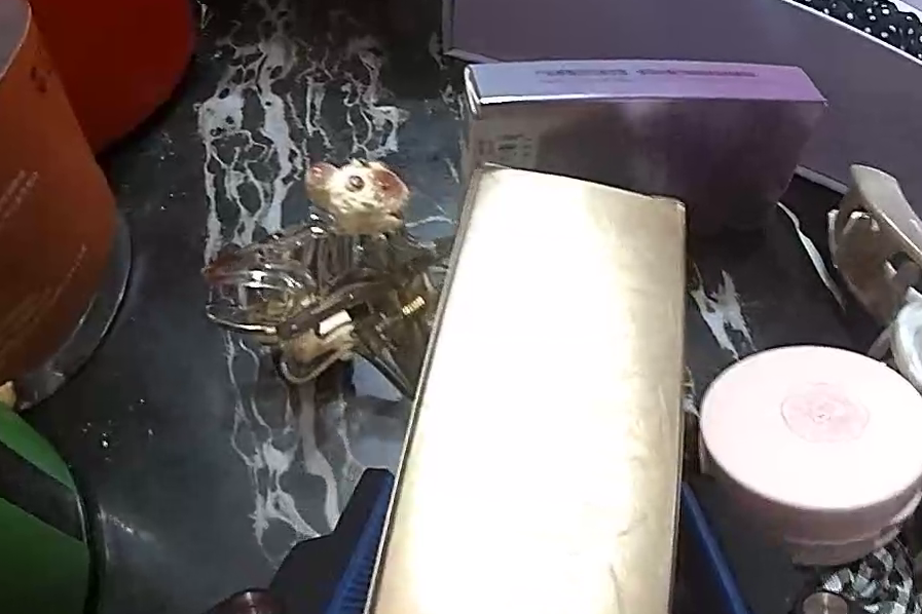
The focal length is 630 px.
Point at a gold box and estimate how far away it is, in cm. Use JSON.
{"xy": [531, 528], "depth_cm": 9.0}
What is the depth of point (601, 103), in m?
0.13
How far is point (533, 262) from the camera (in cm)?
11.5
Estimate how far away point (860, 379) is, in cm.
11.6
